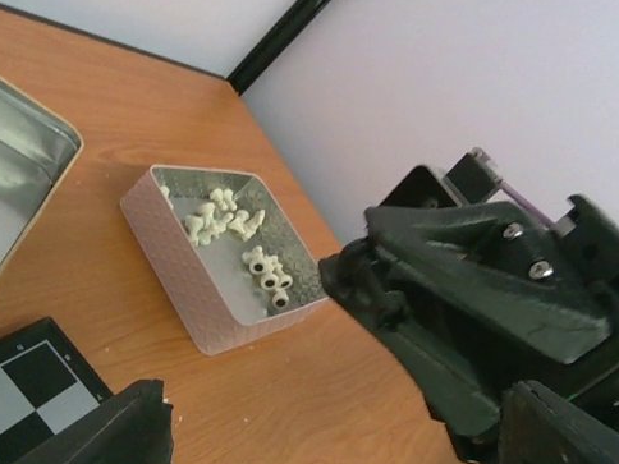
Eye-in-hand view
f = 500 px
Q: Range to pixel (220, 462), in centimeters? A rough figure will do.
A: 37 cm.
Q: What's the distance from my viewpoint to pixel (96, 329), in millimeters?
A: 365 mm.
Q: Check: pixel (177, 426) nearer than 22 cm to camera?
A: No.
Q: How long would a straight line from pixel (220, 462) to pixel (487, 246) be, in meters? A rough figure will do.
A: 0.28 m.
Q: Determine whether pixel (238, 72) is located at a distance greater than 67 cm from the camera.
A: Yes.
